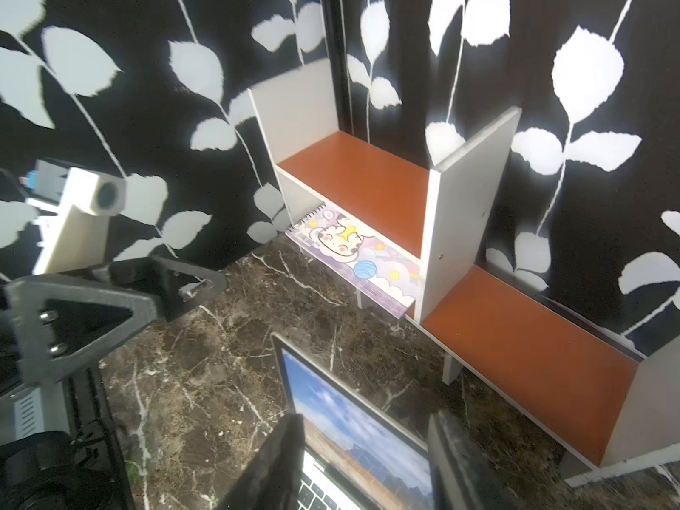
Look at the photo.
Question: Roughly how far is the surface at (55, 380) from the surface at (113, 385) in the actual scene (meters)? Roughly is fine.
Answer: 0.46

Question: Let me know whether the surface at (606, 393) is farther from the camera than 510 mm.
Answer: No

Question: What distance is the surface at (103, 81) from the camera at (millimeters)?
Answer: 483

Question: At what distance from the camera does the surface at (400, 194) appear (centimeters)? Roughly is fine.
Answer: 41

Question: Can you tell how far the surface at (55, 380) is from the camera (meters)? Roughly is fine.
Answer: 0.20

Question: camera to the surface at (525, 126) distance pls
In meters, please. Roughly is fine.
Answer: 0.44

